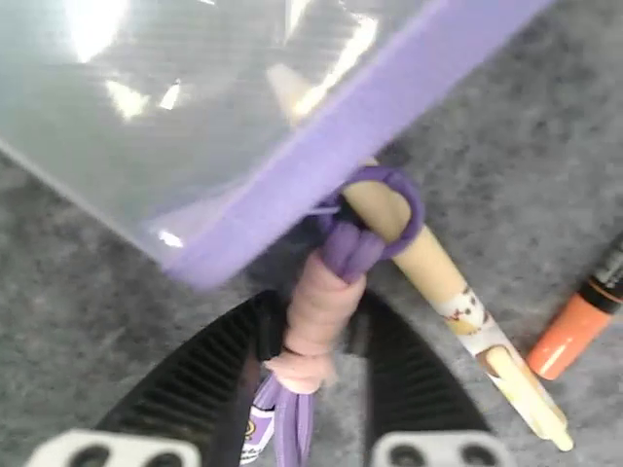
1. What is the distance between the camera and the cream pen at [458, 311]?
about 10.7 cm
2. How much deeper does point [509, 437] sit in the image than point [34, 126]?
about 4.2 cm
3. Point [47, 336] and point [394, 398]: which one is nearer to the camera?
point [394, 398]
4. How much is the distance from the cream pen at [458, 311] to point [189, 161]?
about 7.2 cm
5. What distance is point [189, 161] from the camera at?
about 9.8 cm
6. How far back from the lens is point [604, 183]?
about 10.0 cm
